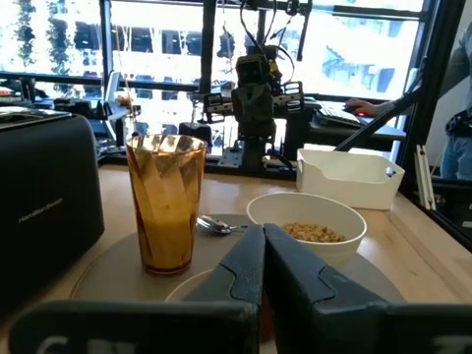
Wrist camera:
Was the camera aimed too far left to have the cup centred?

no

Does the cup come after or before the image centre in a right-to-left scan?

after

